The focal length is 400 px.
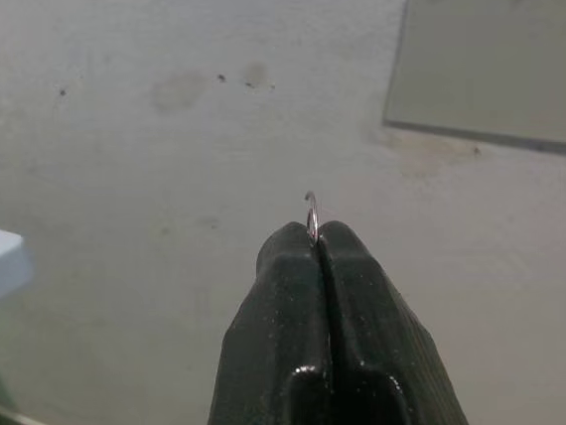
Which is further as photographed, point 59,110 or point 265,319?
point 59,110

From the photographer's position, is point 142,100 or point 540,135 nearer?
point 540,135

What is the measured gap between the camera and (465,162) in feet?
1.296

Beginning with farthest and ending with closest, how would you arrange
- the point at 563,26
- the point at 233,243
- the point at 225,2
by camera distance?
the point at 233,243 → the point at 225,2 → the point at 563,26

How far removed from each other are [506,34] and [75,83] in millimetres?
490

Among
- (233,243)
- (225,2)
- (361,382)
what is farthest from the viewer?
(233,243)

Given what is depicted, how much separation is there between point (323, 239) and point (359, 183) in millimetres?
361

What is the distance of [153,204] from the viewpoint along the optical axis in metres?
0.548

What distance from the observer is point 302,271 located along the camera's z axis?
0.236 feet

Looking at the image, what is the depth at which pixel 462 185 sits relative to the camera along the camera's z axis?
40.4 centimetres

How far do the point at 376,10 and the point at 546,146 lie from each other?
19.6 centimetres

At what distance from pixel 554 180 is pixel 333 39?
244mm

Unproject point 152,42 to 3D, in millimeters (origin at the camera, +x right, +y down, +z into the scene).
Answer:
(-149, -195, 461)

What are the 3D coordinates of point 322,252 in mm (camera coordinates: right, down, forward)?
(8, 8, 82)

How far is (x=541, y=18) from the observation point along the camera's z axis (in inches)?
13.14

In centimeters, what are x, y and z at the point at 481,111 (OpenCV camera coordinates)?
(18.1, -9.2, 37.4)

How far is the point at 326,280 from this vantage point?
7.4 cm

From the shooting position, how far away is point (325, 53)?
0.401 meters

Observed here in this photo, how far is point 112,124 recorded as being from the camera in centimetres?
52.4

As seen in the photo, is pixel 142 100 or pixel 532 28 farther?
pixel 142 100

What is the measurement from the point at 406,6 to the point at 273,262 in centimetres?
36.4

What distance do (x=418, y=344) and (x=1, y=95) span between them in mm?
691

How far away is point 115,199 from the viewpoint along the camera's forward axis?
22.39 inches
